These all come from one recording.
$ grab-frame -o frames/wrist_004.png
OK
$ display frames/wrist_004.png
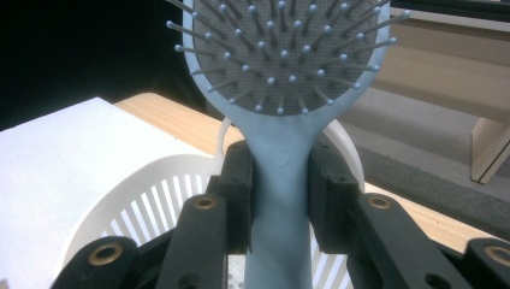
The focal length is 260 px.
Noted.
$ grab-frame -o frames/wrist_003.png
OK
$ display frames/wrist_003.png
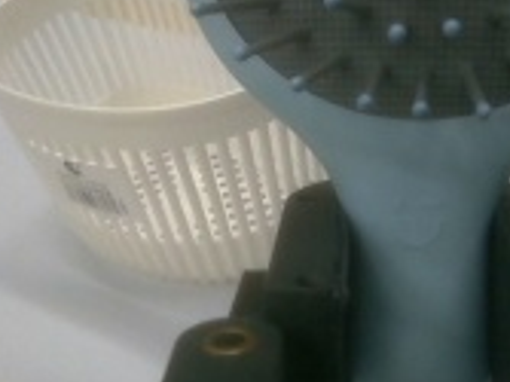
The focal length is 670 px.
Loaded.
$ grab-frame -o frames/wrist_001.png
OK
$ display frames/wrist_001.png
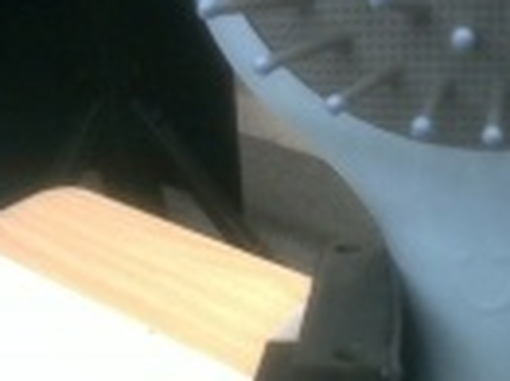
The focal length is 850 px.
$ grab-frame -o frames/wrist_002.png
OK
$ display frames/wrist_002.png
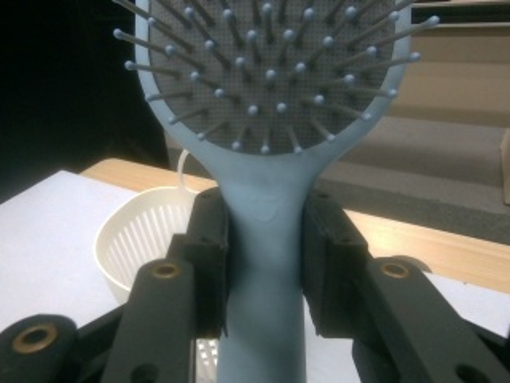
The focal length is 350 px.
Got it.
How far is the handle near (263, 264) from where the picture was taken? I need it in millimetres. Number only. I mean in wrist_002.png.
91
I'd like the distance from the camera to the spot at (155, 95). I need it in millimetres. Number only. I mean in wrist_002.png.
84
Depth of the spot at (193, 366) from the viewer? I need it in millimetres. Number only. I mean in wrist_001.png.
398
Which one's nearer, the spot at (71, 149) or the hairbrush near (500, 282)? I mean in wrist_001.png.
hairbrush near (500, 282)
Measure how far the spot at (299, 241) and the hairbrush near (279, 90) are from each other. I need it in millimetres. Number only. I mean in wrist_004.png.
53
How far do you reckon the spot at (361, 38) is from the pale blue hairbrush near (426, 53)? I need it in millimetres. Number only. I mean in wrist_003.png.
8
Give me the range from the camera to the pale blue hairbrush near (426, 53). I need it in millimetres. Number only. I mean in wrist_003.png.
82
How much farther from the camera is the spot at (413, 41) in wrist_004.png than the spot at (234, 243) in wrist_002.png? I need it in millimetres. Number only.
1172
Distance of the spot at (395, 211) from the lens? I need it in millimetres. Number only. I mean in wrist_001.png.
89
